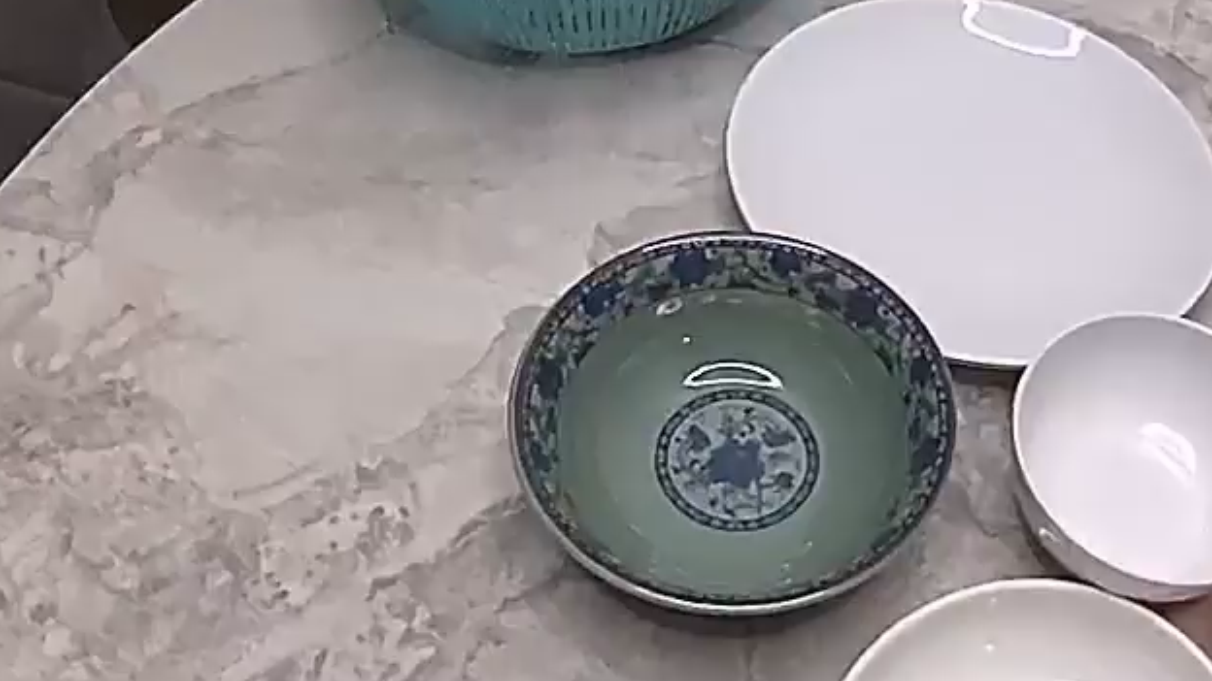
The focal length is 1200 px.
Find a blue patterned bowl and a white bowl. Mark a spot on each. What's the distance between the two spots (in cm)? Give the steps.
Blue patterned bowl: at (733, 451), depth ≈ 43.8 cm
White bowl: at (1160, 451), depth ≈ 43.7 cm
Gap across the image ≈ 16.3 cm
Depth gap = 43.8 - 43.7 = 0.1 cm
Distance = √(gap across the image² + depth gap²) = √(16.3² + 0.1²) = 16.3 cm
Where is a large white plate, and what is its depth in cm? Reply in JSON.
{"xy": [972, 175], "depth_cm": 52.5}
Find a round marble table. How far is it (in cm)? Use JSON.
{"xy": [224, 379], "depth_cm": 46.2}
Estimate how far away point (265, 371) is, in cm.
46.4
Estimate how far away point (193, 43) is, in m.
0.577
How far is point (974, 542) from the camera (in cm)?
42.8
